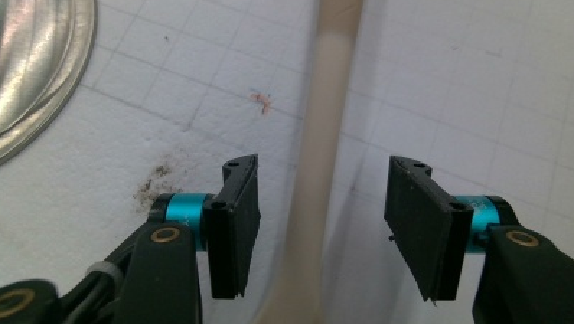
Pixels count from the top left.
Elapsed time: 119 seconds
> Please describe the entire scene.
Two black gripper jaws with teal parts stand on either side of a long, pale beige object that widens toward the bottom of the view. The white surface beneath bears faint grid lines, a dark smudge and a small reddish mark. Part of a round, silvery metallic object is visible at the upper left.
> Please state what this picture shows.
The picture shows a black robotic gripper with teal accents positioned around a pale, slender object on a white surface marked with grid lines.
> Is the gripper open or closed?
The gripper is open.
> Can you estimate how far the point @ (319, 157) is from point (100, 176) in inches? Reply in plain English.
Best guess: 3 inches.
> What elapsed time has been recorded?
The recorded elapsed time is 119 seconds.
